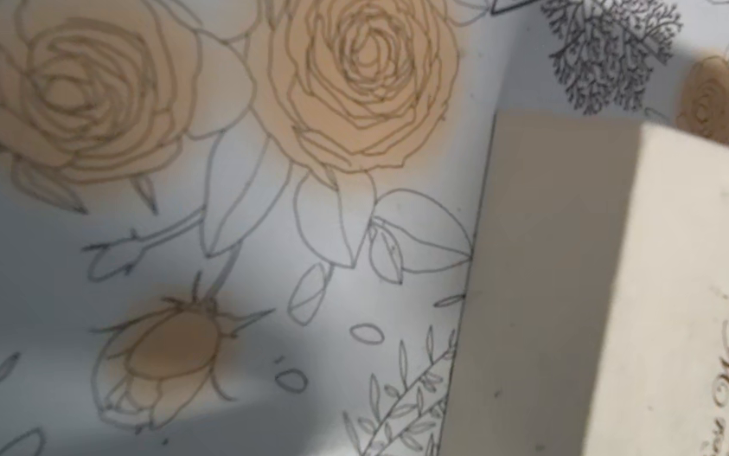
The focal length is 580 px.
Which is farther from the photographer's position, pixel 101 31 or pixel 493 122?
pixel 493 122

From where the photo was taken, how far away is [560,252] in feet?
0.325

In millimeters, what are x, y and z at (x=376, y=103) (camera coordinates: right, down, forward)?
(3, -21, 104)

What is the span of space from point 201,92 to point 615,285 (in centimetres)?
7.0

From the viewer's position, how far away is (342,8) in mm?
97

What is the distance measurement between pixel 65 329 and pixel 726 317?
11.4 cm

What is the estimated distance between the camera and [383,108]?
0.104 meters

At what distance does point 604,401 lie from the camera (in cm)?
9.3

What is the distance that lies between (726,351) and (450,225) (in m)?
0.059

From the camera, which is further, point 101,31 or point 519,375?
point 519,375

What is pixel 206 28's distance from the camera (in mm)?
89

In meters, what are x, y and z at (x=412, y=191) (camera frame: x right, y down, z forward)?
(0.010, -0.007, 0.110)

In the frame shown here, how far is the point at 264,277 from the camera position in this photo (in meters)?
0.100

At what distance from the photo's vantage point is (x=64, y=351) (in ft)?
0.290

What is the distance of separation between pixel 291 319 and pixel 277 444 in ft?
0.070

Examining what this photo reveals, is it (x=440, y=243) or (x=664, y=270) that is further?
(x=440, y=243)

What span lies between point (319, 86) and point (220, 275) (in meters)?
0.033

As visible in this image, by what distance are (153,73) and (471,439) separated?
0.084 m

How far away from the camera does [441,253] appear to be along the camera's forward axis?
0.116 m

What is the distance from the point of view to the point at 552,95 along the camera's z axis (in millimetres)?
123

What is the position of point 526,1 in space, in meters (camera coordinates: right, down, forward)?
(0.034, -0.044, 0.115)
